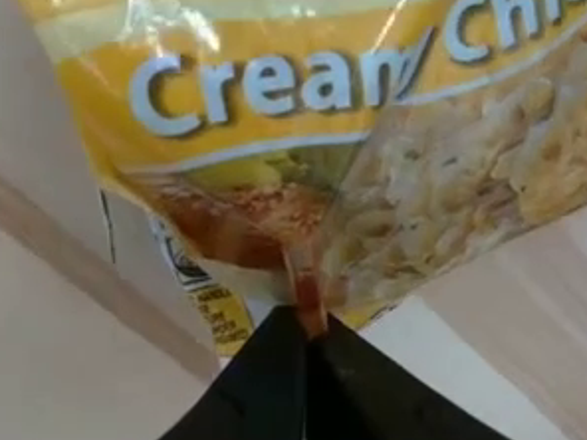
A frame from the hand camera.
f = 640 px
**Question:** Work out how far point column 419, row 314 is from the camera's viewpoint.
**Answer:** From the lens, point column 419, row 314 is about 14.5cm away.

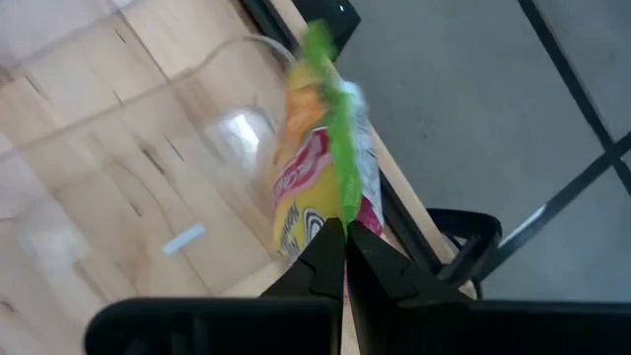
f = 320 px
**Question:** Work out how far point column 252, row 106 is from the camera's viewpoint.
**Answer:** From the lens, point column 252, row 106 is about 30.6cm away.

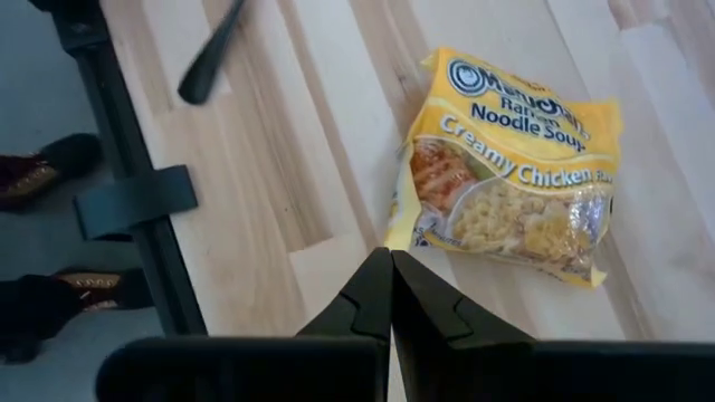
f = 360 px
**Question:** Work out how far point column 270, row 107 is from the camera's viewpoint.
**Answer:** From the lens, point column 270, row 107 is about 21.2cm away.

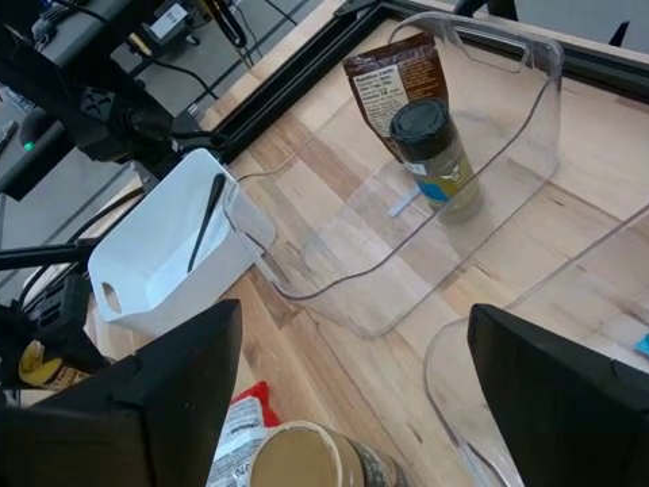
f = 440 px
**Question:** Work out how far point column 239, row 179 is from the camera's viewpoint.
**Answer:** From the lens, point column 239, row 179 is about 59.4cm away.

